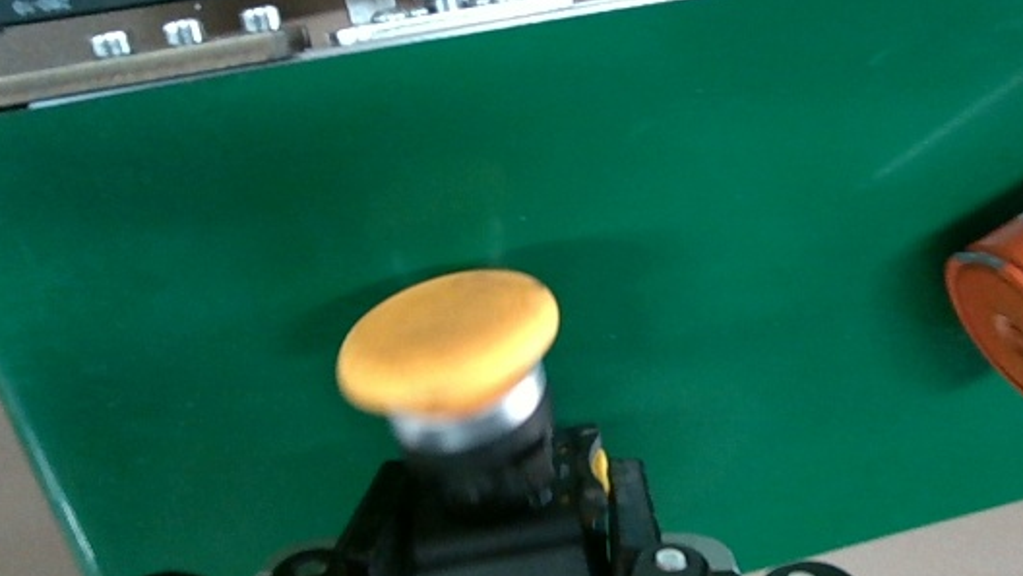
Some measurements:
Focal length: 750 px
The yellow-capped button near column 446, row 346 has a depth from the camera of 13.6 centimeters.
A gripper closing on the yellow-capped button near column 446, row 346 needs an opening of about 3.9 centimeters.
